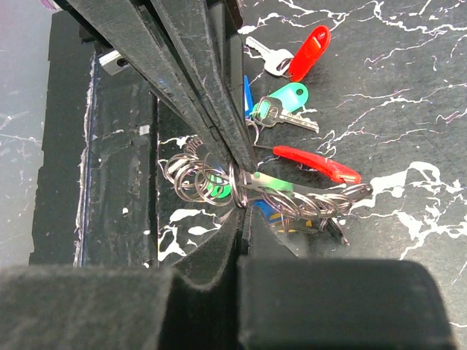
**Question:** To centre the red segment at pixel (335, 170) in the next shot, should the wrist yaw right or left? Answer in JSON.
**Answer:** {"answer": "right"}

**Question:** With the least rotation, the arm should get the red segment off the edge of the image. Should the camera yaw left or right? Answer in JSON.
**Answer:** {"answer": "left"}

